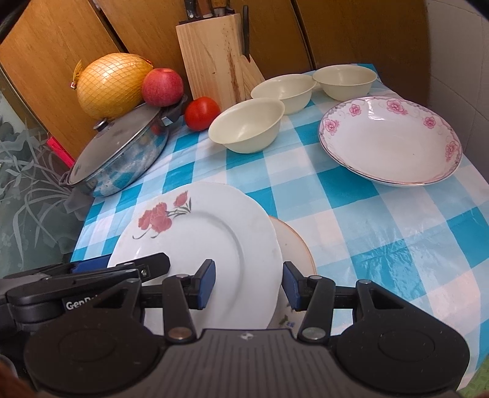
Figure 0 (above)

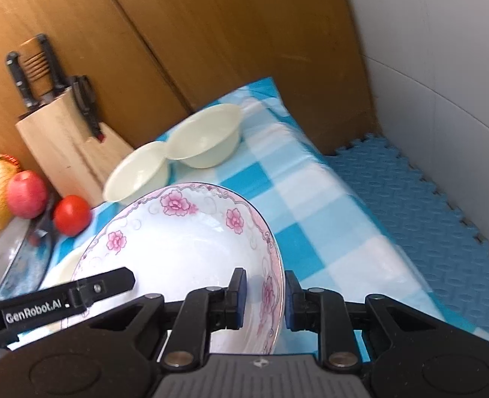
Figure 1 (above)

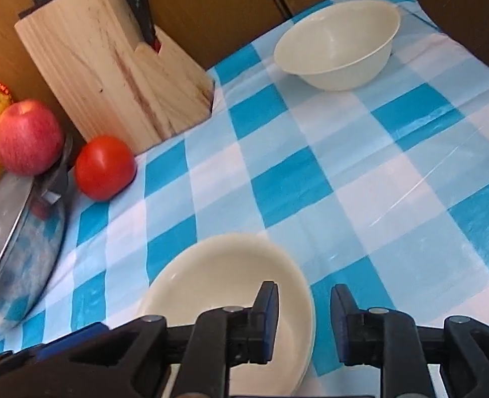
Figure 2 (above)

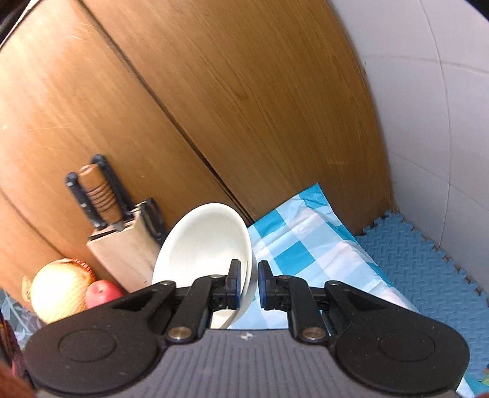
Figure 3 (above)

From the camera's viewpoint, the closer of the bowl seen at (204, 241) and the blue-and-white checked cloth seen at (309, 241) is the bowl.
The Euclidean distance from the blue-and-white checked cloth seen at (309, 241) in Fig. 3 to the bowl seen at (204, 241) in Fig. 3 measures 235 mm.
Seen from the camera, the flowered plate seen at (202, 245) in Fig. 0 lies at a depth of 177 mm.
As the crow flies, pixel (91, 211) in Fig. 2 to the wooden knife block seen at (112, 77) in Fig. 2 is 162 mm.
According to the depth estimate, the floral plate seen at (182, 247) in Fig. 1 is 191 mm from the camera.
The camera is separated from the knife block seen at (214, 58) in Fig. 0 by 348 mm.
